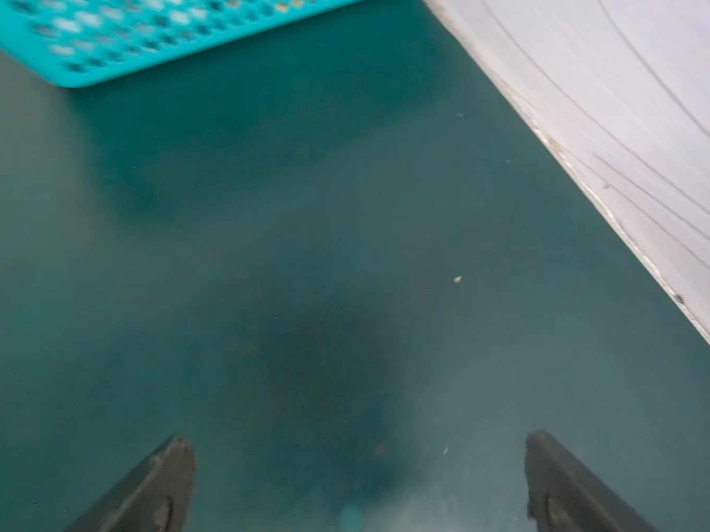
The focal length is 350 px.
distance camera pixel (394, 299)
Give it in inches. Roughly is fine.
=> It's roughly 8 inches from the lens.
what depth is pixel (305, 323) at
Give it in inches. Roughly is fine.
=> It's roughly 7 inches from the lens.
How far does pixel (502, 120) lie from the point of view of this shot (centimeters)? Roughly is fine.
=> It's roughly 25 centimeters from the lens.
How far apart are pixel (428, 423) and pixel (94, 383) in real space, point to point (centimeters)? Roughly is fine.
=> About 16 centimeters, straight-line.
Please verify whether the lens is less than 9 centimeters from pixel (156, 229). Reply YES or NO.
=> NO
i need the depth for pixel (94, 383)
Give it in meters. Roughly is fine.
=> About 0.17 meters from the camera.
